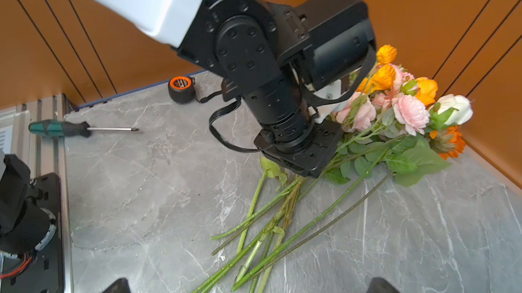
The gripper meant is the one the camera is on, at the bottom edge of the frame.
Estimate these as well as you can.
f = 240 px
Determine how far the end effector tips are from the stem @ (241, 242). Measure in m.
0.275 meters

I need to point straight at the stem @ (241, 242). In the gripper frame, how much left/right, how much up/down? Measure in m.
left by 0.008 meters, then down by 0.186 meters

